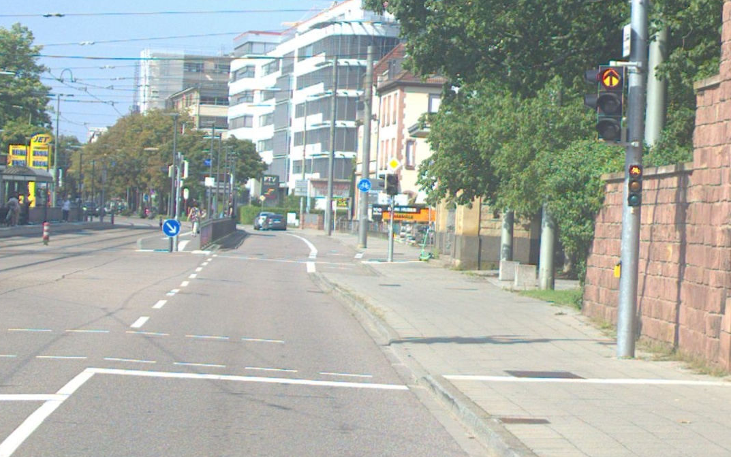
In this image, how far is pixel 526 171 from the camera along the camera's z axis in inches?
2072

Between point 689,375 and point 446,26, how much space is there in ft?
55.8

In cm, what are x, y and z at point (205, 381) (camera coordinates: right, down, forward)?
(-135, 129, 1976)

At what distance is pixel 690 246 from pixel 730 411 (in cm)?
943

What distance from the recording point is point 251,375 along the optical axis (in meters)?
20.8

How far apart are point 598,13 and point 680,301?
1009 centimetres

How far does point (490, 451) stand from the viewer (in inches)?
590

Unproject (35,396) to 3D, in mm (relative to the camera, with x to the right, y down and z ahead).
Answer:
(-2489, 1262, 17621)

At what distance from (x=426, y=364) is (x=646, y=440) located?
9.32 m

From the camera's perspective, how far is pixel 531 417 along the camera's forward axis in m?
16.4

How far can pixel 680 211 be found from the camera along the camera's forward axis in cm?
2712

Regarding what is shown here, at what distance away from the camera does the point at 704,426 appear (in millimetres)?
15662

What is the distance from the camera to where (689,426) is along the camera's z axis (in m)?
15.6

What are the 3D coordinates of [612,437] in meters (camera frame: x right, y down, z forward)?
(1.56, 1.31, 14.69)

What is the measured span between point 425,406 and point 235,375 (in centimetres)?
274

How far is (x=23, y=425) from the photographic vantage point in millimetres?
15505

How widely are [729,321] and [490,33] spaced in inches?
535

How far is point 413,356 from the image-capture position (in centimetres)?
2504
